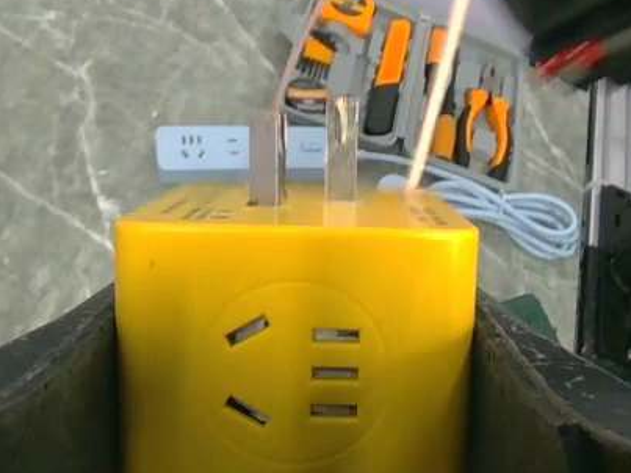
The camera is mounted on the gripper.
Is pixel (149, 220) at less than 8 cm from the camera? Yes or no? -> no
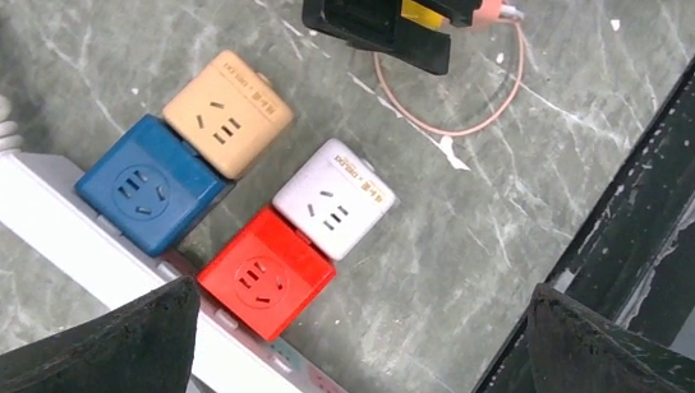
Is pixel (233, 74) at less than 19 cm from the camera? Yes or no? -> no
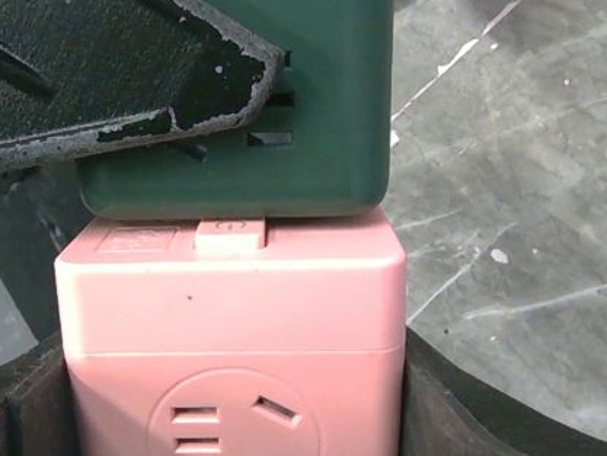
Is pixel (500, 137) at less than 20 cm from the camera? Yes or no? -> no
